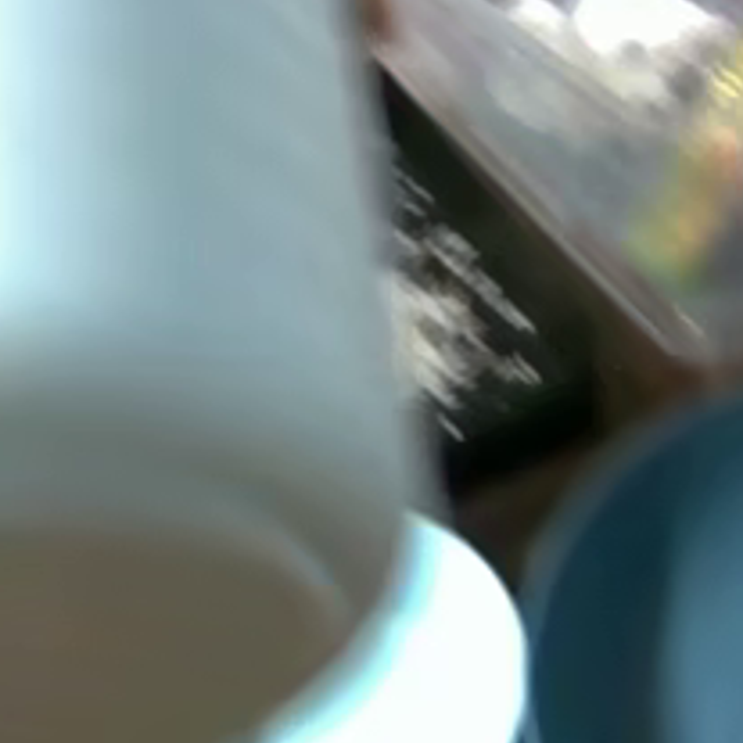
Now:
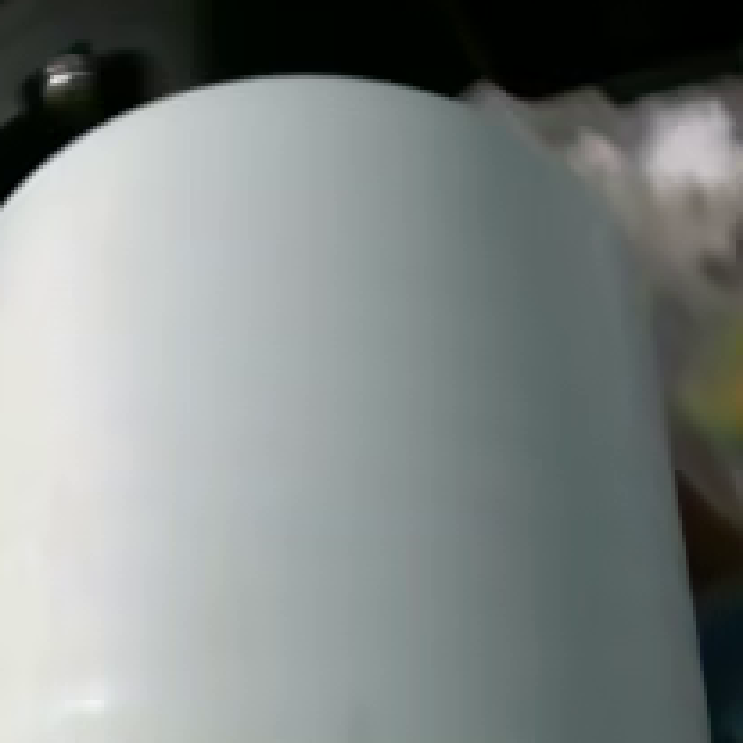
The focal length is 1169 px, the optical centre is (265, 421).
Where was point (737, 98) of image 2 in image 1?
out of view
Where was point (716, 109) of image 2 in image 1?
out of view
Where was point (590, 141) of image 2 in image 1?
out of view
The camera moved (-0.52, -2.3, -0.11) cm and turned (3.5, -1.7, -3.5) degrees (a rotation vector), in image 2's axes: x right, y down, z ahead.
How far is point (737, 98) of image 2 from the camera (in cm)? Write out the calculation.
Same point in image 1: out of view, so can't triangulate
Depth by eye ≈ 55.3 cm
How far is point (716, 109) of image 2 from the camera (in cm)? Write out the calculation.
Same point in image 1: out of view, so can't triangulate
Depth by eye ≈ 54.4 cm
